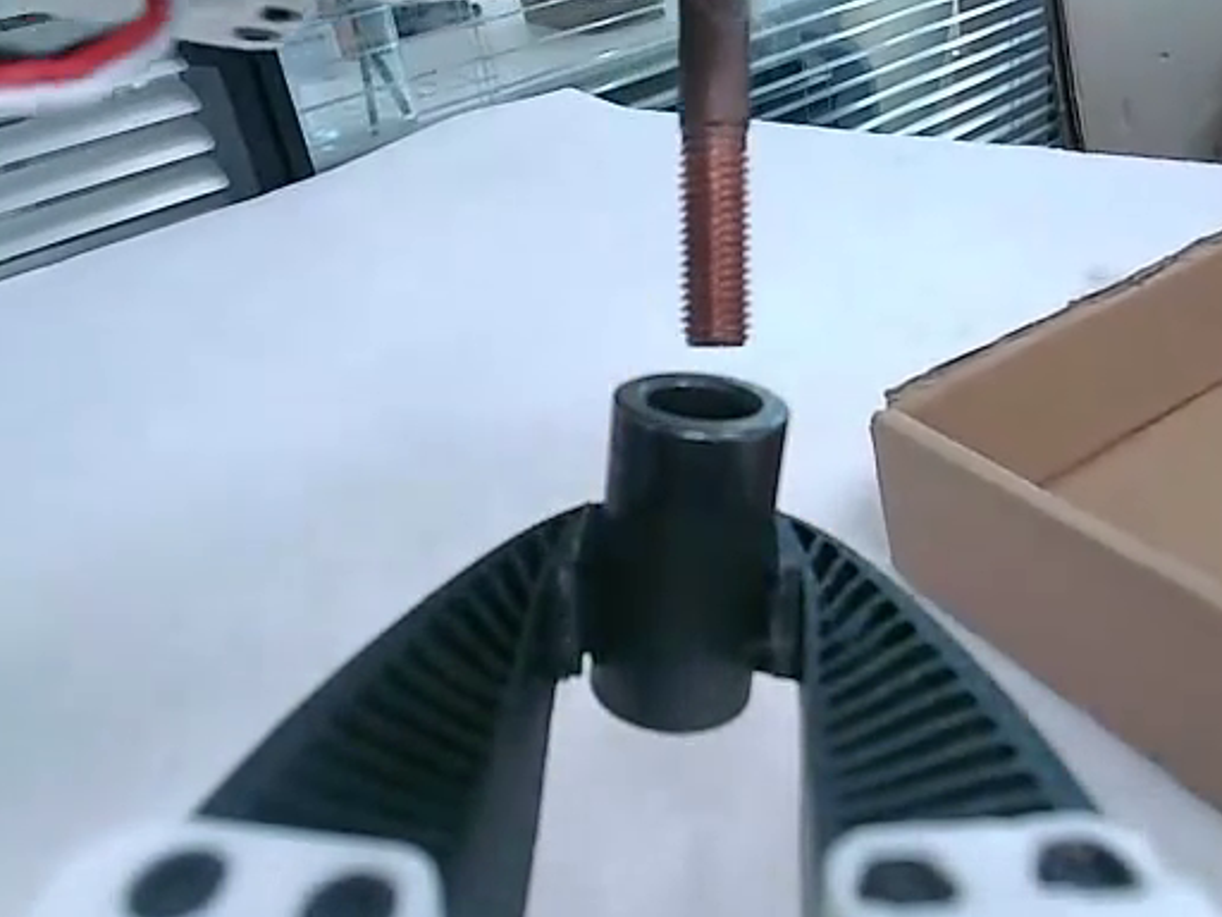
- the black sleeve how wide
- Approximately 22 mm
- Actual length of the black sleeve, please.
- Approximately 40 mm
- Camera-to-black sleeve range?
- Approximately 112 mm
